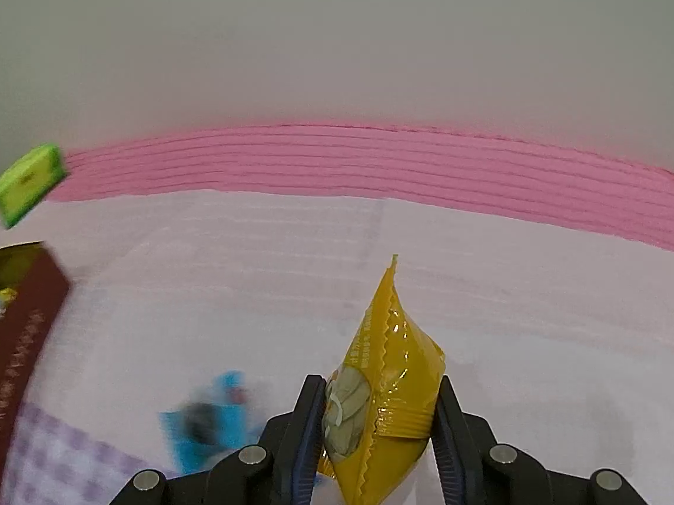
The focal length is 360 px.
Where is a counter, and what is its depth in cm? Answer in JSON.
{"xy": [556, 306], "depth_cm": 23.0}
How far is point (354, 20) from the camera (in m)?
0.307
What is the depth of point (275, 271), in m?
0.248
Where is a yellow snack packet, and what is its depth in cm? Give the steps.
Location: (385, 383)
Edge pixels: (328, 385), (434, 410)
Size in the image = sqrt((434 - 328)^2 + (410 - 385)^2) = 109 px
Real size: about 3.0 cm
Depth = focal length * real size / size in the image = 360 * 3.0 / 109 = 9.9 cm
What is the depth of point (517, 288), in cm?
24.0
